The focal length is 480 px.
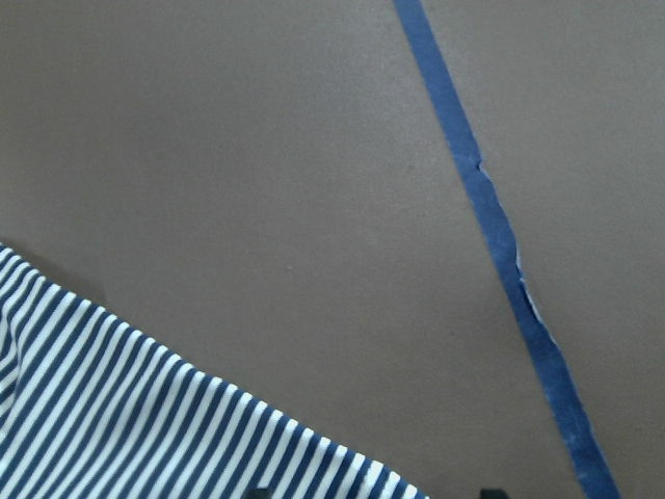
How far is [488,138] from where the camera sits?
17.9 cm

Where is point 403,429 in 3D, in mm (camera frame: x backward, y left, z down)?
(-163, -24, 62)

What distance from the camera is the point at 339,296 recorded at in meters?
0.176

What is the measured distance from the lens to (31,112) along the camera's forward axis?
21.3 centimetres

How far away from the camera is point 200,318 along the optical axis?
18.2 cm

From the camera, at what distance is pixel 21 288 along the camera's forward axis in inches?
7.25

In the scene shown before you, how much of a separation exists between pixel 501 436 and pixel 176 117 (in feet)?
0.569

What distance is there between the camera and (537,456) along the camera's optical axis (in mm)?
155

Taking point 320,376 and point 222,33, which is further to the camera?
point 222,33

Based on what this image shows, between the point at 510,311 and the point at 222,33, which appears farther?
the point at 222,33

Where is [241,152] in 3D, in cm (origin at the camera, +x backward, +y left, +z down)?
(-19.3, 3.7, -3.8)

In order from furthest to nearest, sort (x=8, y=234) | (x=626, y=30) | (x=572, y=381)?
(x=8, y=234) → (x=626, y=30) → (x=572, y=381)

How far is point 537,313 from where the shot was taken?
163 mm

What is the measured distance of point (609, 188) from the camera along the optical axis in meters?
0.168

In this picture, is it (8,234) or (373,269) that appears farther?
(8,234)

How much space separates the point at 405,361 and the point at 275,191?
0.080m

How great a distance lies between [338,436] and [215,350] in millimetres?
54

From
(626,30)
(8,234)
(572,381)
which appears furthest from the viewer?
(8,234)

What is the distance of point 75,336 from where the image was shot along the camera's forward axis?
0.584 ft

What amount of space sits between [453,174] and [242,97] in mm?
91

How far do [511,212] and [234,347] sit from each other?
0.112 meters

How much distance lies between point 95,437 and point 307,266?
3.83 inches

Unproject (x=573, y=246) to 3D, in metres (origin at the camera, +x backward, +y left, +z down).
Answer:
(-0.166, -0.083, 0.000)
